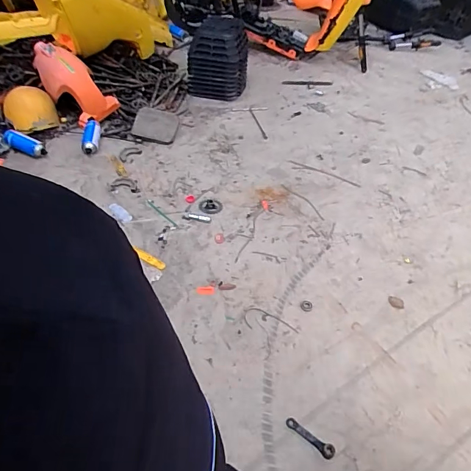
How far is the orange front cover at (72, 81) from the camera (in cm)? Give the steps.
Edges: (34, 45), (103, 120)
True size ≈ 41.3 cm
Size in the image = √((103 − 34)² + (120 − 45)²) = 102 px
Focal length ≈ 400 px
Depth = focal length × true size / size in the image = 400 × 41.3 / 102 = 162.0 cm
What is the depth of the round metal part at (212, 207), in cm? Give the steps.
Edges: (198, 205), (222, 207)
True size ≈ 8.5 cm
Size in the image = √((222 − 198)² + (207 − 205)²) = 24 px
Depth = focal length × true size / size in the image = 400 × 8.5 / 24 = 141.7 cm
